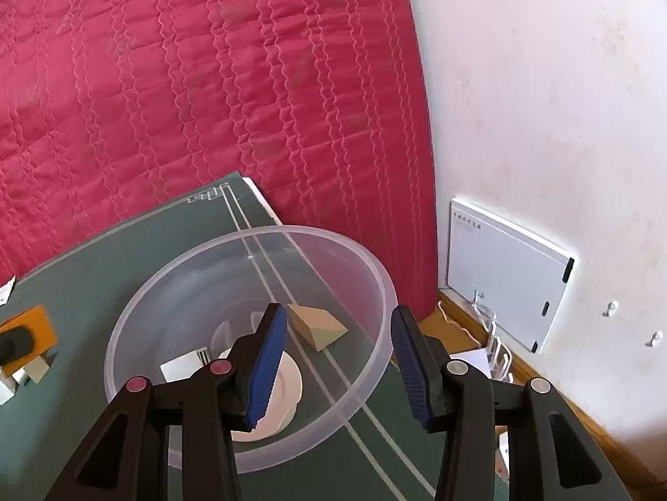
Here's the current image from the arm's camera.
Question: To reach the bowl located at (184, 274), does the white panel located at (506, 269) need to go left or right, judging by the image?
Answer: left

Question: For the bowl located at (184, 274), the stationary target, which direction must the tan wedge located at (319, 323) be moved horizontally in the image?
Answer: left

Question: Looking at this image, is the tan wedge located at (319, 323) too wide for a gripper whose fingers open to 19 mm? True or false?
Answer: true

